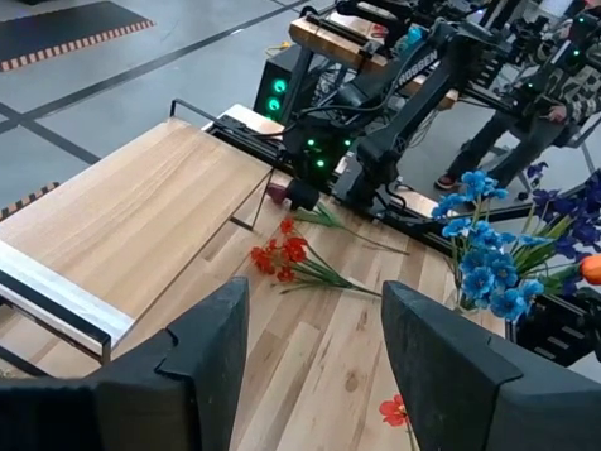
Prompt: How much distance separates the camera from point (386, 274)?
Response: Depth: 31.4 inches.

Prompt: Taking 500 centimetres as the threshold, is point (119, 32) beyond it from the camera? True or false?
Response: False

